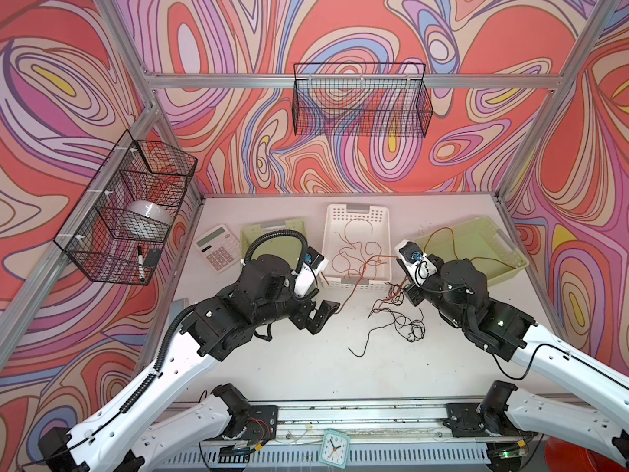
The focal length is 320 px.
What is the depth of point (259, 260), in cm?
51.3
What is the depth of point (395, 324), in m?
0.88
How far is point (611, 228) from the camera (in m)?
0.78
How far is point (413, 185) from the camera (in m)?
1.25
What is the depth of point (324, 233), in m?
1.02
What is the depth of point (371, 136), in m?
1.11
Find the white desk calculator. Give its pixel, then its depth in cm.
(219, 245), 105.1 cm
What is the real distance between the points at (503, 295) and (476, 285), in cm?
54.8
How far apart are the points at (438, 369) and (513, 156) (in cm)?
80.8
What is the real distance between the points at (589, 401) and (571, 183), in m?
0.66
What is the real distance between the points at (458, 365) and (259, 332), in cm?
56.0
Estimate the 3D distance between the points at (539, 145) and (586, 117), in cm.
20.6
